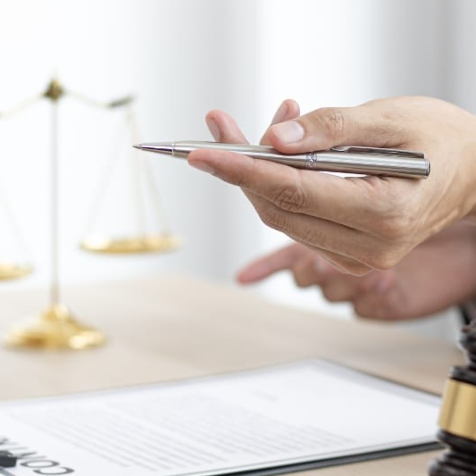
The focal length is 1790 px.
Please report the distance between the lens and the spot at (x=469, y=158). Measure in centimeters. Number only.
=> 85.4
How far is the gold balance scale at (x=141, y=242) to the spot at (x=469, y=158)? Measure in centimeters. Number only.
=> 44.9
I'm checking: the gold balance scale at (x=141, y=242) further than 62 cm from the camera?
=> yes
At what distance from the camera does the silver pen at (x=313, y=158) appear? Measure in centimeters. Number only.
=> 79.8
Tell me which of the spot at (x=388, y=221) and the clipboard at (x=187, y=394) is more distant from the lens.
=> clipboard at (x=187, y=394)
